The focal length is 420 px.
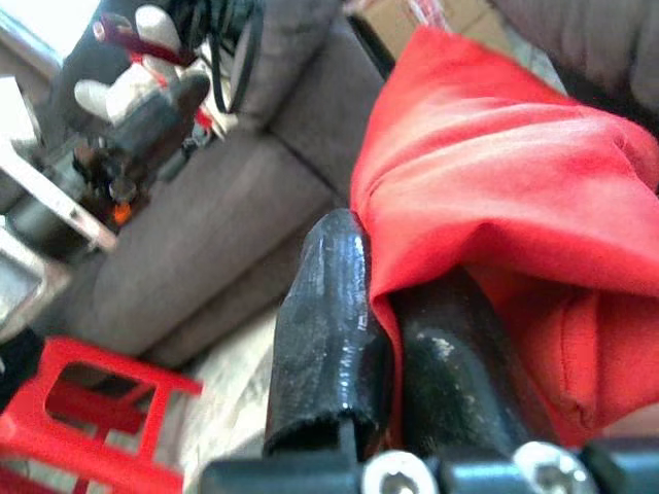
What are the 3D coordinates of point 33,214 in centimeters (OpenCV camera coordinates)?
(-17.7, -1.8, 24.9)

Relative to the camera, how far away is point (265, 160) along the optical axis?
0.854 meters

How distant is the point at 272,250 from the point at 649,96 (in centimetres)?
85.3

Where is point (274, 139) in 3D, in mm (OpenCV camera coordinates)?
(-110, -213, 848)

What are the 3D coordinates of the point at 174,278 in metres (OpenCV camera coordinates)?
(-0.374, 0.084, 1.011)

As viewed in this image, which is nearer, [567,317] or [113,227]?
[567,317]

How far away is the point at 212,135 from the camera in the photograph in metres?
1.014

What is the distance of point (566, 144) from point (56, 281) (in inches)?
11.57

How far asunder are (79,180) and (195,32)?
32.54 inches

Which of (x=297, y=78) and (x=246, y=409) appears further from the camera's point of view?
(x=246, y=409)

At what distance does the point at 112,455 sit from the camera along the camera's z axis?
943mm

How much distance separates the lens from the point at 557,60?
0.730 ft

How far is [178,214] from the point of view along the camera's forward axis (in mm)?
952

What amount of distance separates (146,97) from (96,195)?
0.228 feet

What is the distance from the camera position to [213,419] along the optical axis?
1.134 m

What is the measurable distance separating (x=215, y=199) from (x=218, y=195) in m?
0.012

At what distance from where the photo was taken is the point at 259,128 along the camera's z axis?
2.697ft

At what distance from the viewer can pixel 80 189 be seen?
0.844 feet

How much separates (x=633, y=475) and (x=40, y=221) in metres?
0.293

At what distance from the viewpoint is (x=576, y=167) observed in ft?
0.214

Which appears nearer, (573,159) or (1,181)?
(573,159)

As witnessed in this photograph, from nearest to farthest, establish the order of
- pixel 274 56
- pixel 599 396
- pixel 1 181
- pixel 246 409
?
pixel 599 396 < pixel 1 181 < pixel 274 56 < pixel 246 409

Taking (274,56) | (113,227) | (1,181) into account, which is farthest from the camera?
(274,56)
